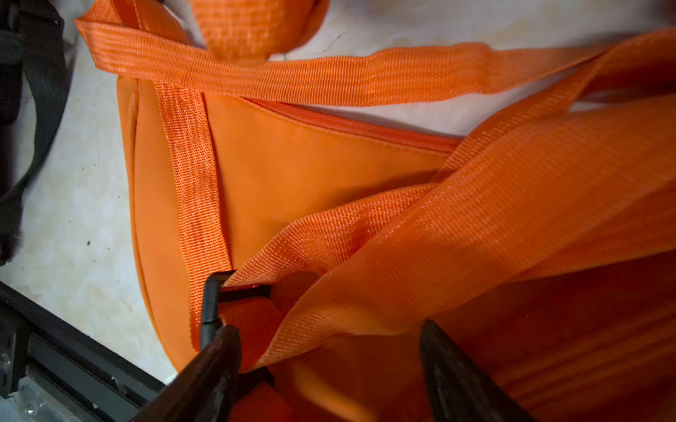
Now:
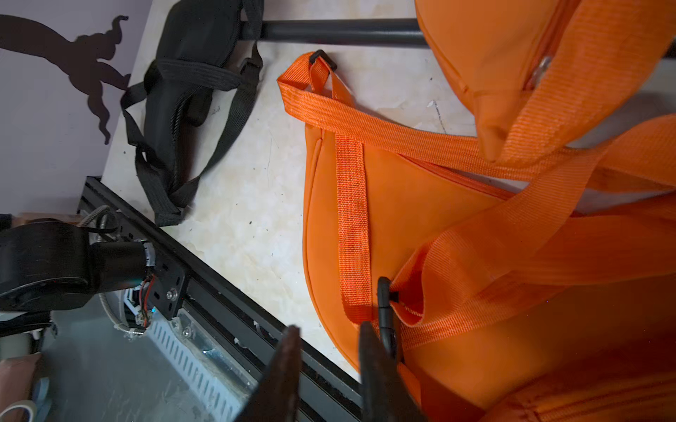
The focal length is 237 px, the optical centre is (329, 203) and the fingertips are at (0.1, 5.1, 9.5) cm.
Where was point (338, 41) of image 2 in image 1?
out of view
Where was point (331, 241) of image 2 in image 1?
[170, 239]
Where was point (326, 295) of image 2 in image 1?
[170, 317]
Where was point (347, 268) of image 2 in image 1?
[197, 272]
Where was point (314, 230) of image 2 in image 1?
[145, 227]
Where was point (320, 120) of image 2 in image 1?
[127, 65]
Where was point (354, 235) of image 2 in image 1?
[202, 223]
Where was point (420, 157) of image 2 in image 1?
[270, 97]
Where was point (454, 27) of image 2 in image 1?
out of view
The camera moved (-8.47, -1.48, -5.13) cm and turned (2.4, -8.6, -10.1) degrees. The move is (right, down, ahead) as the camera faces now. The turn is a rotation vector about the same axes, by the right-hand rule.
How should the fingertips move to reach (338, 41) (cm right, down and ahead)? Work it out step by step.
Match in image 1: out of view, so can't triangulate
Estimated depth ≈ 24.7 cm
Right of the camera ≈ 1.0 cm
Down from the camera ≈ -15.7 cm
From the fingertips = (right, down, depth) - fingertips = (1.0, -15.7, 24.7) - (0.1, 5.1, 9.5) = (0.9, -20.8, 15.2) cm
Would closing now pinch that exact spot? no
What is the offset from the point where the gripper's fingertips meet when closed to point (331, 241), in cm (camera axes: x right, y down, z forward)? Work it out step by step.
Match in image 1: (170, 239)
Lens distortion: small
Corrected for the turn = (170, 239) rotated by (-2.4, 8.6, 10.1) degrees = (212, 222)
Parallax in x = 212 - 331 = -119 px
Pixels from centre = 212 - 329 = -117 px
Depth = (focal length * move right - pixels from centre * move ahead) / parallax = (237 * (-8.47) - (-117) * (-5.13)) / (-119) = (-2007.39 - 600.21) / (-119) = -2607.6 / (-119) = 21.9 cm
Right of the camera ≈ 0.1 cm
Down from the camera ≈ 3.3 cm
From the fingertips = (right, down, depth) - fingertips = (0.1, 3.3, 21.9) - (0.1, 5.1, 9.5) = (0.0, -1.8, 12.4) cm
Would closing now pinch that exact spot? no
